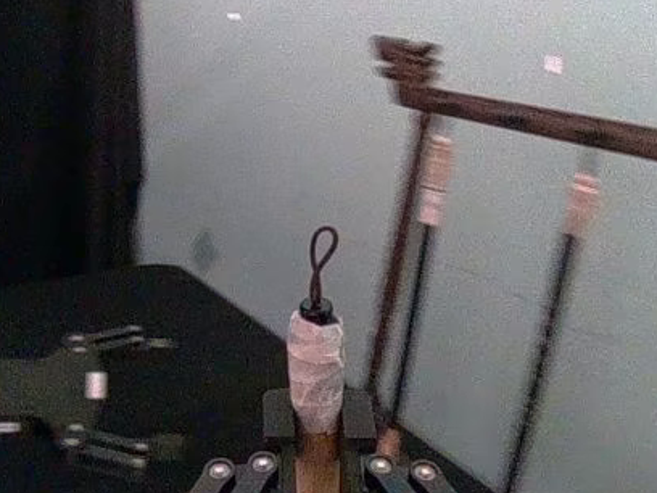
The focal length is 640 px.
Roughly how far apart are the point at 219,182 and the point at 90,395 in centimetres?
46.9

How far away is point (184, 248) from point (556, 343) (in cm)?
58.6

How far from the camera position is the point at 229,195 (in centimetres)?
82.2

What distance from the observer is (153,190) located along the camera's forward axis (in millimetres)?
979

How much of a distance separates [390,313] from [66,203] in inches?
28.80

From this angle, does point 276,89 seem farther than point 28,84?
No

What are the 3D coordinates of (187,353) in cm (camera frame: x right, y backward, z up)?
(-16.0, -71.8, -12.1)

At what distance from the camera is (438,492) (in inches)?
5.13

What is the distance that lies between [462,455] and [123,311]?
1.460ft

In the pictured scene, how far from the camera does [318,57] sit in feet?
2.130

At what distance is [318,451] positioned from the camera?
15.1 cm

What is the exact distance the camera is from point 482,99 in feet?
1.091

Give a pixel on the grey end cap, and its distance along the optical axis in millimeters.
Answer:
(319, 360), 141 millimeters

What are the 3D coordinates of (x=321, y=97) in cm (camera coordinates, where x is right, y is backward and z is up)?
(-0.8, -65.8, 15.7)

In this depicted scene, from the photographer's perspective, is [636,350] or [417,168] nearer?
[417,168]

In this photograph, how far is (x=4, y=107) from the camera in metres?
0.869

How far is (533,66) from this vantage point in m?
0.475

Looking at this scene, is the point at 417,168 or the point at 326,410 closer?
the point at 326,410
